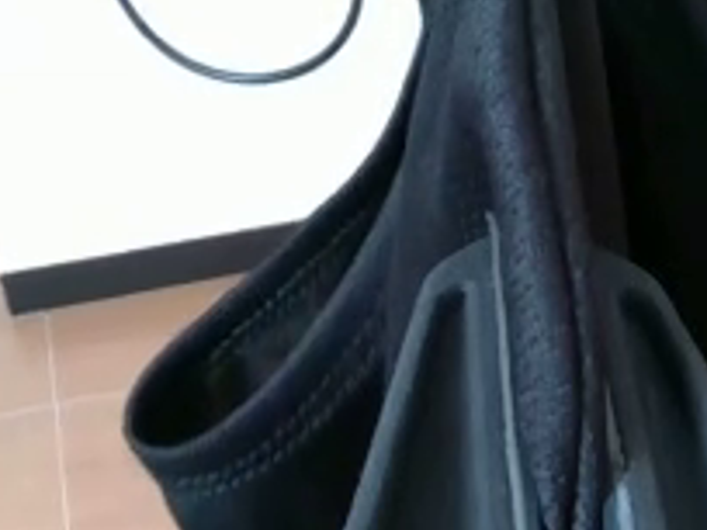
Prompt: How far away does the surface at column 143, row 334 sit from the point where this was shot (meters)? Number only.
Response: 1.903

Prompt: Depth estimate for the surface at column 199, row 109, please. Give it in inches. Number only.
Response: 73.7

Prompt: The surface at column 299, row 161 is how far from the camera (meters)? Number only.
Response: 1.924

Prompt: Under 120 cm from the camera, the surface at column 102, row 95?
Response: nope

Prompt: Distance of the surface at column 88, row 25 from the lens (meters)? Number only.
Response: 1.780

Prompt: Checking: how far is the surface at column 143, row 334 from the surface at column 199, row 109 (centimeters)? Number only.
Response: 38.5

